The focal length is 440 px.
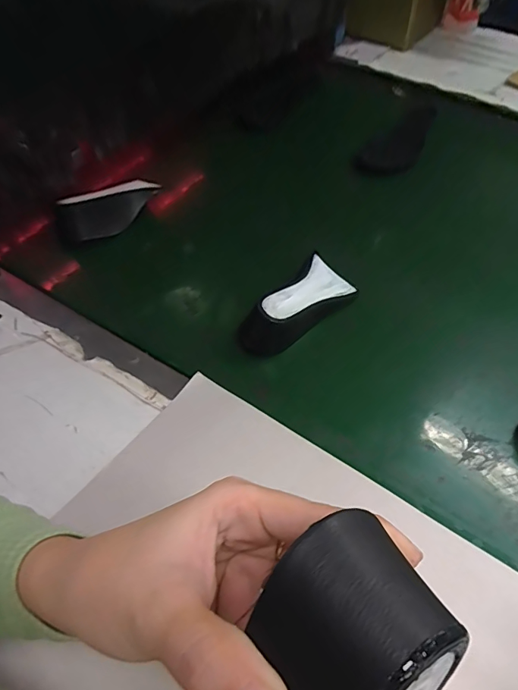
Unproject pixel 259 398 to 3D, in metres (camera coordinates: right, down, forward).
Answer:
(0.003, 0.069, 0.495)

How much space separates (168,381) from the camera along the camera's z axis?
1.566ft

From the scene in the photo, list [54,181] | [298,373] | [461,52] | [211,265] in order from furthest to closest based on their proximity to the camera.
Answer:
[461,52], [211,265], [54,181], [298,373]

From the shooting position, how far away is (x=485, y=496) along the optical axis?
0.382m

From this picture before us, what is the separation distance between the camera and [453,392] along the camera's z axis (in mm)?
460

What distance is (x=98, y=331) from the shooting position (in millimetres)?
550

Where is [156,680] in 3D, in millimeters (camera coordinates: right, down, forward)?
(-77, 253, 287)

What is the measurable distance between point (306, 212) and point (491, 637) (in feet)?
2.450

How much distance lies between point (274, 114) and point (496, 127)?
42.2 centimetres

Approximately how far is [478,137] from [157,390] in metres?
0.722

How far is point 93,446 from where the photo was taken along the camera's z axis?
0.434 metres

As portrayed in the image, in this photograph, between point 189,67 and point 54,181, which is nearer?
point 54,181

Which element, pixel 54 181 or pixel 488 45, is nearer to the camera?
pixel 54 181

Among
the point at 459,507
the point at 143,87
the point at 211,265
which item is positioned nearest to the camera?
the point at 459,507

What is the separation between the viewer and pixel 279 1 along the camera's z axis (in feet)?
2.726

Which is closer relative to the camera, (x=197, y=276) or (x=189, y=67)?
(x=189, y=67)

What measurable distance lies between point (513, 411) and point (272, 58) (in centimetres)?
74.5

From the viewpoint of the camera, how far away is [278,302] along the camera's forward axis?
51.2cm

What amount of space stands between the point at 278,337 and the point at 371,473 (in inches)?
7.48

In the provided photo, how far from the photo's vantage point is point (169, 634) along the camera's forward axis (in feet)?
0.374

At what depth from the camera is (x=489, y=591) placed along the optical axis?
11.92 inches

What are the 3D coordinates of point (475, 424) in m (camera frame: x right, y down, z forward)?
(0.230, 0.088, 0.435)

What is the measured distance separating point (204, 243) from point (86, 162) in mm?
226
